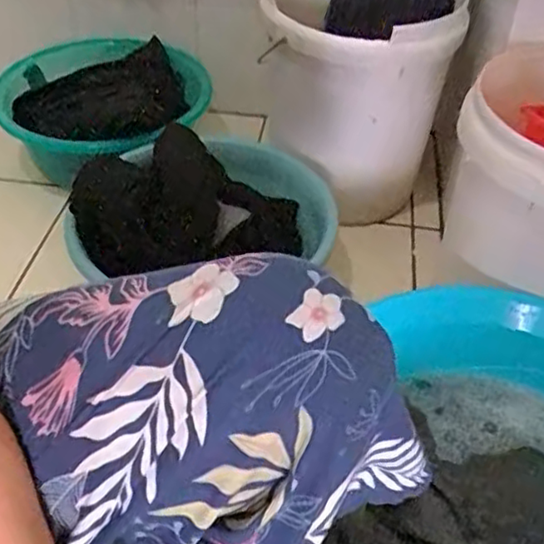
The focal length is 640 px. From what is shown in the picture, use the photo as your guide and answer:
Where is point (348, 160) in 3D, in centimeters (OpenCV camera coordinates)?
(13.2, -19.5, 111.2)

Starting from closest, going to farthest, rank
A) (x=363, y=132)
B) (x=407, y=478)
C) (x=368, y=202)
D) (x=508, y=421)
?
(x=407, y=478) < (x=508, y=421) < (x=363, y=132) < (x=368, y=202)

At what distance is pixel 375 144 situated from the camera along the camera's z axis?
3.360ft

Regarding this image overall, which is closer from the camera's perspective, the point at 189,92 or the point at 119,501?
the point at 119,501

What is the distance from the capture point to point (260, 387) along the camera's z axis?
0.307 m

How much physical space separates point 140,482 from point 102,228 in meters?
0.822

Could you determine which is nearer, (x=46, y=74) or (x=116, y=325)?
(x=116, y=325)

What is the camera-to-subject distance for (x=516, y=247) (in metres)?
0.803

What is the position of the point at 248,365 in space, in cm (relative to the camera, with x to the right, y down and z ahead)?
(-1.1, 4.5, 30.7)

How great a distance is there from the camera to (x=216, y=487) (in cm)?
32.9

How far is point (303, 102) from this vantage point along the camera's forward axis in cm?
110.4

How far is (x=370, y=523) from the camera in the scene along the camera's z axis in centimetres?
61.6

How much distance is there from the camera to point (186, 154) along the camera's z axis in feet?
3.308

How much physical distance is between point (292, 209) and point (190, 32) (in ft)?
1.503

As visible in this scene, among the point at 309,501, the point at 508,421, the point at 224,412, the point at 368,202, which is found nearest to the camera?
the point at 224,412

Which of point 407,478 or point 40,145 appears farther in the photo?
point 40,145

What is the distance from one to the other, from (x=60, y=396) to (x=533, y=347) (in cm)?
63.2

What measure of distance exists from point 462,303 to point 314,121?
18.11 inches

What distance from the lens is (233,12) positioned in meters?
1.177

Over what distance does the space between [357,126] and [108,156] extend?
404mm

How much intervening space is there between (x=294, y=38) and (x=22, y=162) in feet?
1.866

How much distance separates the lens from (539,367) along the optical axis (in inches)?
31.22

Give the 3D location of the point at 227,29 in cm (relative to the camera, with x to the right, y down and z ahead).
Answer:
(-8.3, -45.0, 118.7)
